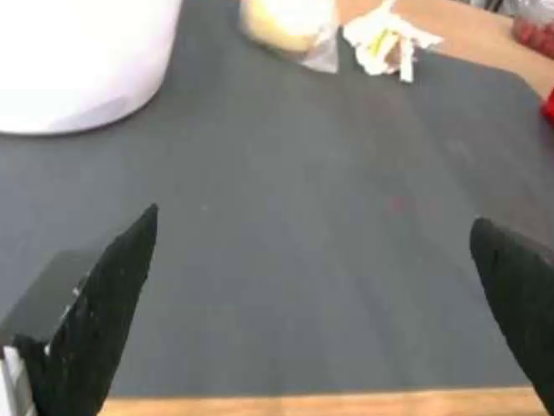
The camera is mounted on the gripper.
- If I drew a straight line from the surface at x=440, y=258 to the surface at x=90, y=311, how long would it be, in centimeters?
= 25.7
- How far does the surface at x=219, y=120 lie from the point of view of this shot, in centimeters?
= 32.7
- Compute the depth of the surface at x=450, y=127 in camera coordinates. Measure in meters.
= 0.433
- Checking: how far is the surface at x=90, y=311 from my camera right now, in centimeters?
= 9.1
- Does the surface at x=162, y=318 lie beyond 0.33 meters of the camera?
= no
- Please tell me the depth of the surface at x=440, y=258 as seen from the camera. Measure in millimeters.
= 292
